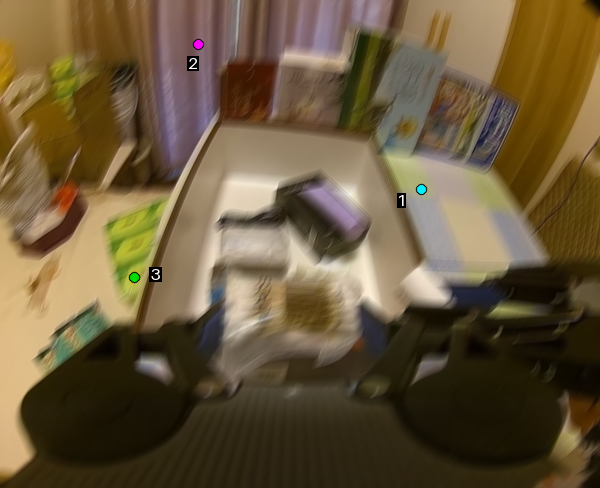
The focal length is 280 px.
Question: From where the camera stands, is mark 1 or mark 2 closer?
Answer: mark 1

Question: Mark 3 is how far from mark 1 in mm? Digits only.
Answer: 621

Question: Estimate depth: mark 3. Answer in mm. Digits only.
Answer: 510

